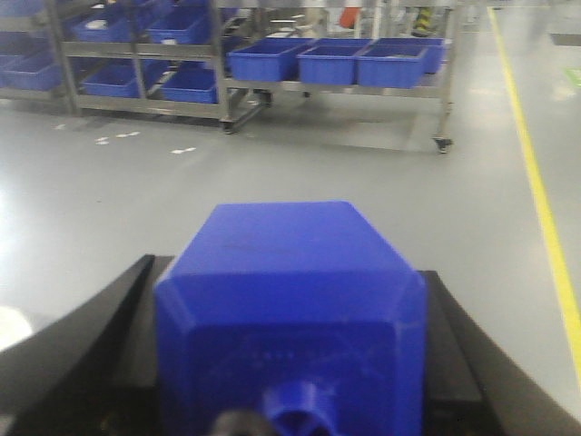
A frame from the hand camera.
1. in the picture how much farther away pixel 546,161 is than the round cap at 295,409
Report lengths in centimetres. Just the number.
232.7
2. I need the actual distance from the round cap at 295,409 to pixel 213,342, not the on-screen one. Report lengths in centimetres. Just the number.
1.6
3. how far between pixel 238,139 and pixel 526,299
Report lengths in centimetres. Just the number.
197.1
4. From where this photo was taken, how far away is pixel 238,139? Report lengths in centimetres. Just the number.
298.0
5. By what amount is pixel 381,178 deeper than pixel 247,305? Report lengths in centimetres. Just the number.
228.2
